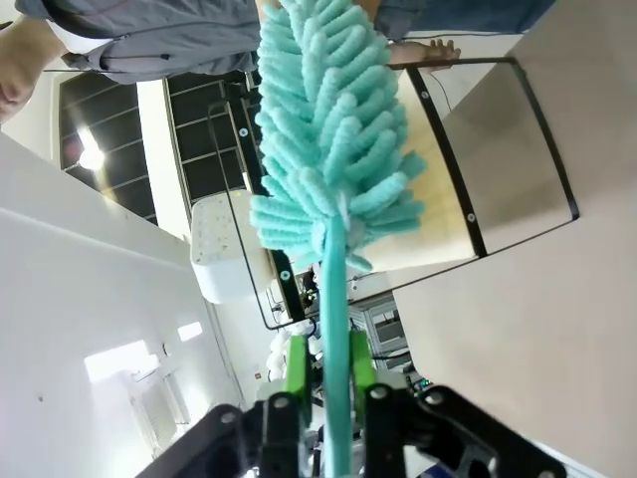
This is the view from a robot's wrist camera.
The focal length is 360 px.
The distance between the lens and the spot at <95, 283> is 2.44 metres.
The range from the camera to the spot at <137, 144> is 5.34 metres.
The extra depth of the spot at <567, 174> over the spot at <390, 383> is 0.23 metres.
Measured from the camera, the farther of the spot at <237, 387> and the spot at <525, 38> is the spot at <237, 387>.
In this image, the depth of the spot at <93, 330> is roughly 2.22 metres.
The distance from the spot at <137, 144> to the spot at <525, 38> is 6.18 metres.
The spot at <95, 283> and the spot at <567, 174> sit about 2.97 metres from each other.
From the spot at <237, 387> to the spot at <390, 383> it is 6.21 metres.
